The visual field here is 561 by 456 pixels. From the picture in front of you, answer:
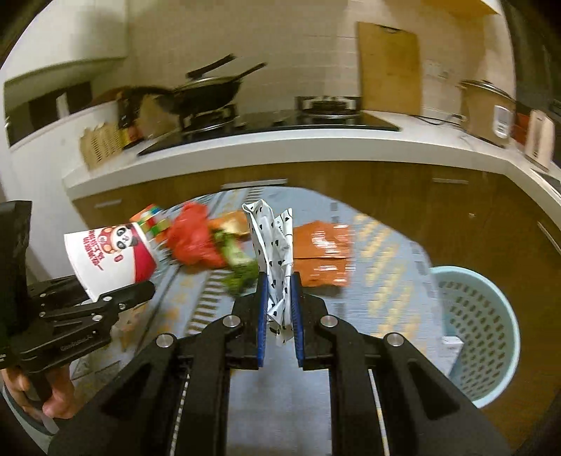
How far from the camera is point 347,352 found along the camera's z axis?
0.201 feet

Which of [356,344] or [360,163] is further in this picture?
[360,163]

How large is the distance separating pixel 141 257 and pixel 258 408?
0.556 feet

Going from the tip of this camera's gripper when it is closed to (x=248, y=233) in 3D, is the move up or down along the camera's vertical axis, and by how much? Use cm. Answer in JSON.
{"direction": "up", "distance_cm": 3.0}

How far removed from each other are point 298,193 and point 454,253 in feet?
2.063

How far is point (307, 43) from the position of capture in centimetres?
67.3

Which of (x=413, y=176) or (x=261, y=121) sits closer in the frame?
(x=413, y=176)

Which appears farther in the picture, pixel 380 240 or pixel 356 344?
pixel 380 240

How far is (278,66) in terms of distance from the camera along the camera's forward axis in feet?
2.464

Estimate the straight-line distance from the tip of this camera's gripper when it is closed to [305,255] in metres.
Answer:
0.116

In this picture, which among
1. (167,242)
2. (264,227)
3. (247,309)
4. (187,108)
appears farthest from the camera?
(187,108)

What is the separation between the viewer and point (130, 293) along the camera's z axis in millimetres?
137

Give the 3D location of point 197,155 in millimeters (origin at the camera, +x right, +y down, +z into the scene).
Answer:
(-177, -157, 425)

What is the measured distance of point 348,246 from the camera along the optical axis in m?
0.234

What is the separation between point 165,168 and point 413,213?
639mm

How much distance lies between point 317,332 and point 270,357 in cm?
14.4

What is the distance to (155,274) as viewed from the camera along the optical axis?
0.976ft

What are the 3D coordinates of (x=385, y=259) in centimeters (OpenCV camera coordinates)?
(14.4, 4.1, 26.5)

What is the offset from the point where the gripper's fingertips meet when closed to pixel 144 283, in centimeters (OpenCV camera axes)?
(-11.4, 0.9, 2.3)

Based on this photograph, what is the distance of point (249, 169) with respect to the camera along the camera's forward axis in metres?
0.455

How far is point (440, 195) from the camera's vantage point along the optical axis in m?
0.458

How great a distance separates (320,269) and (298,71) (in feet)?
2.961

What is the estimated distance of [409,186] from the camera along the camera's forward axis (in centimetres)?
45.4

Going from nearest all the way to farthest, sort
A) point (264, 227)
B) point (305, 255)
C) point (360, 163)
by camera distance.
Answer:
point (264, 227) → point (305, 255) → point (360, 163)

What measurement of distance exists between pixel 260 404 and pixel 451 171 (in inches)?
23.93

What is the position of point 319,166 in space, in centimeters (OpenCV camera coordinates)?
(8.5, -13.3, 44.4)

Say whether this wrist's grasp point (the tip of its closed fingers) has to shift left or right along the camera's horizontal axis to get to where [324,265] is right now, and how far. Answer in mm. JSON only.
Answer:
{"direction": "right", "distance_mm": 48}
